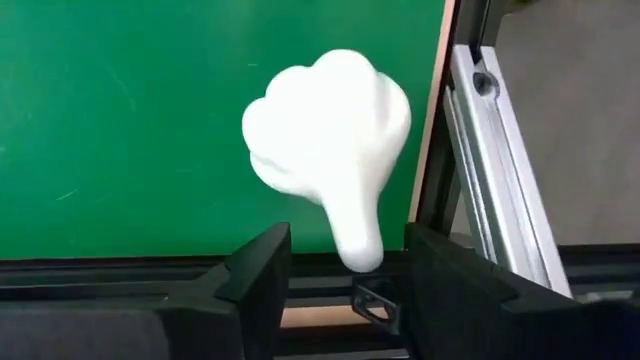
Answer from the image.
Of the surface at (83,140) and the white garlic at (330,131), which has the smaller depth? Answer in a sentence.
For the surface at (83,140) versus the white garlic at (330,131), closer to the camera is the white garlic at (330,131).

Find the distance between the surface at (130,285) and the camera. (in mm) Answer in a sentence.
From the lens, the surface at (130,285) is about 161 millimeters away.

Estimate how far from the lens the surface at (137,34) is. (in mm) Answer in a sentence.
The surface at (137,34) lies at roughly 125 millimeters from the camera.

